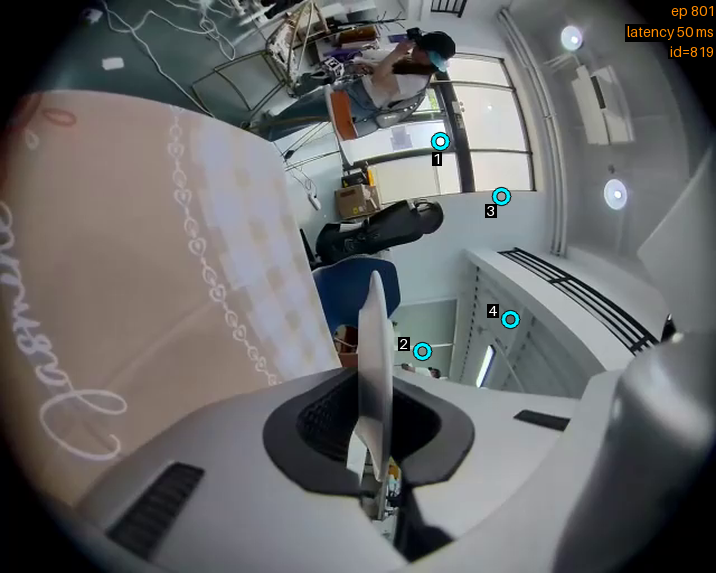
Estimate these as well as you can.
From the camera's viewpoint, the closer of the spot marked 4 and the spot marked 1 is the spot marked 4.
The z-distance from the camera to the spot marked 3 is eight feet.
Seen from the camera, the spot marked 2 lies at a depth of fourteen feet.
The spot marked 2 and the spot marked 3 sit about fourteen feet from each other.
